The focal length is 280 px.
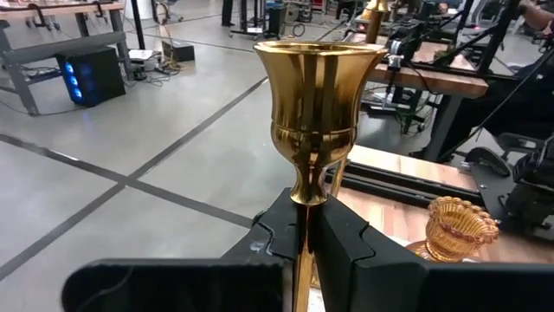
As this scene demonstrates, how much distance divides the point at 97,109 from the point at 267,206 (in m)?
2.036

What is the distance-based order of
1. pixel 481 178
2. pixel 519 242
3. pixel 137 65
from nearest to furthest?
pixel 519 242
pixel 481 178
pixel 137 65

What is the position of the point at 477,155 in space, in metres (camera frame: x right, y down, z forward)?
(0.471, -0.007, 0.660)

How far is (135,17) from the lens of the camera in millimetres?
3655

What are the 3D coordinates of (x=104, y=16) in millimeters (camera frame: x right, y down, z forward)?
(-2131, -1734, 3382)

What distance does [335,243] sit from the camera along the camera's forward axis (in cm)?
6.9

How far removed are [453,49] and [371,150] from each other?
1.250m

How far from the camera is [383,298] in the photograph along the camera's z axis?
0.148 feet

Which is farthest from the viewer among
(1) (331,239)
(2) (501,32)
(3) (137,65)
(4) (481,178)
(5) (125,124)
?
(3) (137,65)

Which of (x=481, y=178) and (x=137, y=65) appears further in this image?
(x=137, y=65)

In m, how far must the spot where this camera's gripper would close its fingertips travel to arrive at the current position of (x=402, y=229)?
0.472

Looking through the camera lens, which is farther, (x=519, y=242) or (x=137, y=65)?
(x=137, y=65)

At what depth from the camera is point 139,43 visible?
12.374 ft

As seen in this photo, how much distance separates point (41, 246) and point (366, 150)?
159.1cm

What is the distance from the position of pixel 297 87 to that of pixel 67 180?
217.9 cm

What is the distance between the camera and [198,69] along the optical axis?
385.1 centimetres

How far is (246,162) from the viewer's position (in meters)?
2.075

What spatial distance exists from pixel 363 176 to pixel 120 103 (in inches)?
112.19

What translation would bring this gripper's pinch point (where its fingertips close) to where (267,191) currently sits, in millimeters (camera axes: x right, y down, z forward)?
(-88, 197, 1707)

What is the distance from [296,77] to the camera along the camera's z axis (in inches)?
3.01

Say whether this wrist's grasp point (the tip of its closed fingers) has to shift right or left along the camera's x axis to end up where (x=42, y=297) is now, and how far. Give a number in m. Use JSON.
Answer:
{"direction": "left", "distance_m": 0.993}

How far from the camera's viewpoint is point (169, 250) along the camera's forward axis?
139.7 cm

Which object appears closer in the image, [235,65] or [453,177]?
[453,177]

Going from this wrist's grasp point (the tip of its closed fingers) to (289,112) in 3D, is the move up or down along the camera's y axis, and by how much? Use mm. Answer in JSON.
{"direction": "up", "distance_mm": 32}

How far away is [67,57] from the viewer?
2.377 metres

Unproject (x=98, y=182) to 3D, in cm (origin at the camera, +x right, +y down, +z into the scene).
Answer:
(-115.4, 15.3, 177.6)

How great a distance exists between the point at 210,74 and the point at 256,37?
2.049 m
